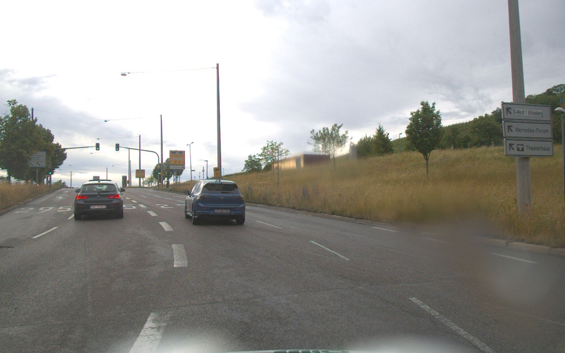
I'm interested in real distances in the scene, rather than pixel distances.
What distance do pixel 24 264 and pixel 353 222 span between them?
11260 millimetres

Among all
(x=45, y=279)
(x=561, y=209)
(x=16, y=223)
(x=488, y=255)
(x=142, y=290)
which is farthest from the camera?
(x=16, y=223)

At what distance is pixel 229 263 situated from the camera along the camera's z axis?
8420 millimetres

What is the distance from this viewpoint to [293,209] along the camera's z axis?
78.5ft

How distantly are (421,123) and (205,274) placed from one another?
28.0 m

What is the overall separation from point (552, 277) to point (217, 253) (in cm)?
600

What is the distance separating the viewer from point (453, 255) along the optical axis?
32.1 ft

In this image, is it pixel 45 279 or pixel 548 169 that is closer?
pixel 45 279

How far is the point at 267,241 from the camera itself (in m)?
11.5

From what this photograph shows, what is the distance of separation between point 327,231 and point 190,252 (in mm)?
5274

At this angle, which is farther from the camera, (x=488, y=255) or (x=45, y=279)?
(x=488, y=255)

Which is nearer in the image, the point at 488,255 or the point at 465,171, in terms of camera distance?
the point at 488,255

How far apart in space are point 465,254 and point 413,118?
24.2 m

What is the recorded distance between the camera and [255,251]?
385 inches

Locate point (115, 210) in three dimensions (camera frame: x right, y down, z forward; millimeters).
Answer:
(-6300, 1281, 17428)

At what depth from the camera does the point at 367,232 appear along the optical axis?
14137 mm

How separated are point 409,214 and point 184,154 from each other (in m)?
49.5

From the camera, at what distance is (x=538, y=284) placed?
279 inches

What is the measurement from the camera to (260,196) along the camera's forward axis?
99.3ft

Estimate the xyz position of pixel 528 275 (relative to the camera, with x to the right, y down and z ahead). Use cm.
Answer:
(388, 157, 765)

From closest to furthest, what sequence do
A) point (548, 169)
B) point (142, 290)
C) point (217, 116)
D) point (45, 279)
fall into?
point (142, 290), point (45, 279), point (548, 169), point (217, 116)

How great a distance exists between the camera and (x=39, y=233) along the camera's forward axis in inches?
568

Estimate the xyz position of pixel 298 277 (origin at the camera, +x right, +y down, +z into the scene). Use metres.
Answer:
(0.17, 1.50, 7.21)
